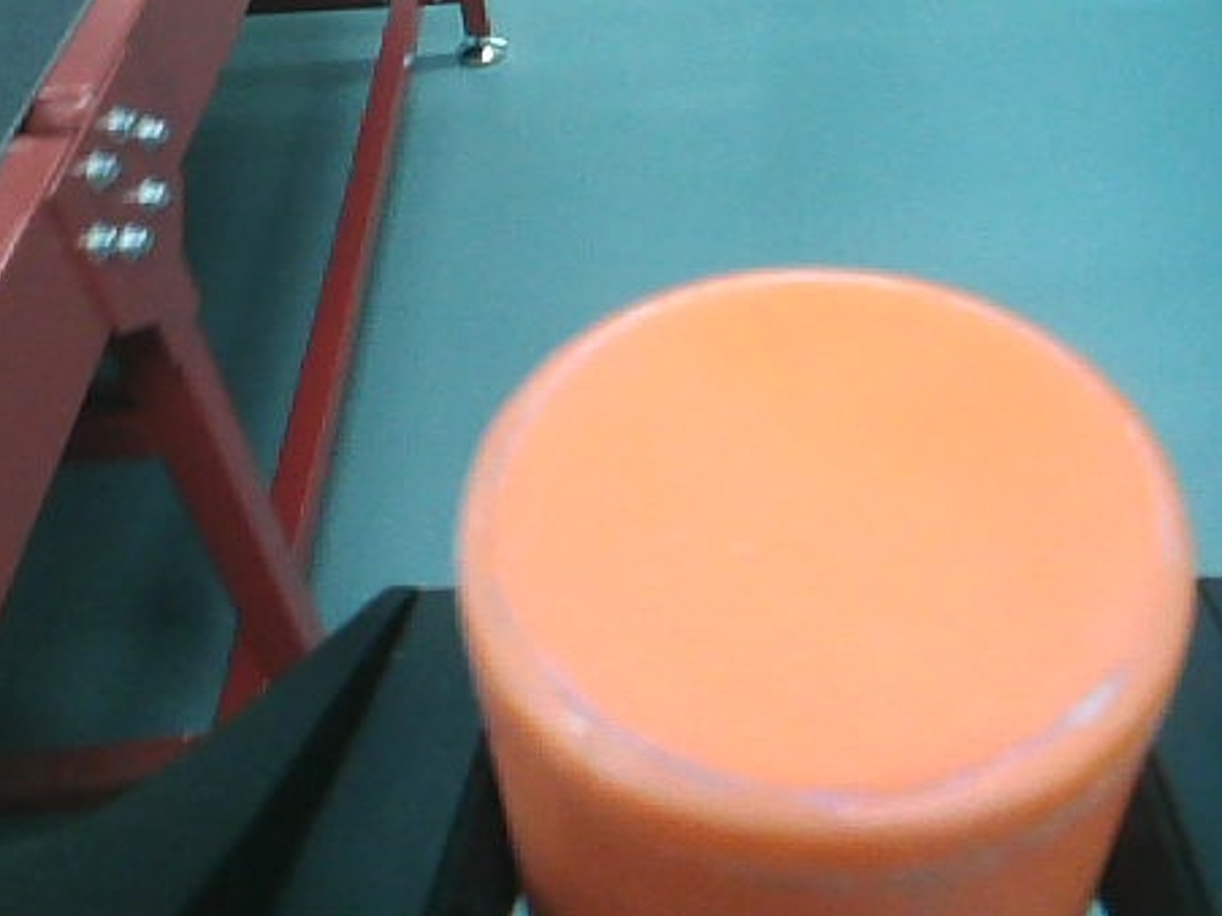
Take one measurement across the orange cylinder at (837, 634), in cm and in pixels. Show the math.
Actual size ≈ 4.4 cm
Edges: (467, 634), (1188, 634)
Size in pixels = 1188 - 467 = 721 px
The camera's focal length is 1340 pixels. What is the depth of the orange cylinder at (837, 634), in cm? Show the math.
Depth = focal length * actual size / size in pixels = 1340 * 4.4 / 721 = 8.2 cm
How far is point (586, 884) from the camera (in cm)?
8.6
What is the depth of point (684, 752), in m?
0.077
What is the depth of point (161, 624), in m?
1.362
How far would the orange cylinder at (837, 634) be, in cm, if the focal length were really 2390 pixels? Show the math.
Depth = focal length * actual size / size in pixels = 2390 * 4.4 / 721 = 14.6 cm
